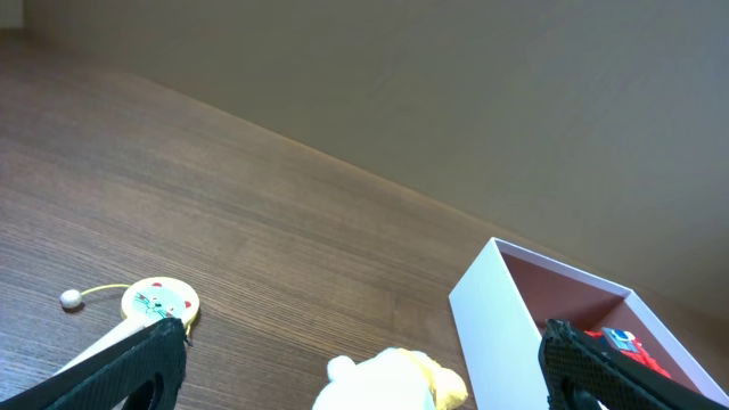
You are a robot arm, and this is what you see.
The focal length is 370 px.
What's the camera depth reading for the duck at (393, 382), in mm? about 209 mm
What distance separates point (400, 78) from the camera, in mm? about 553 mm
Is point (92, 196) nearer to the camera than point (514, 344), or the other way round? point (514, 344)
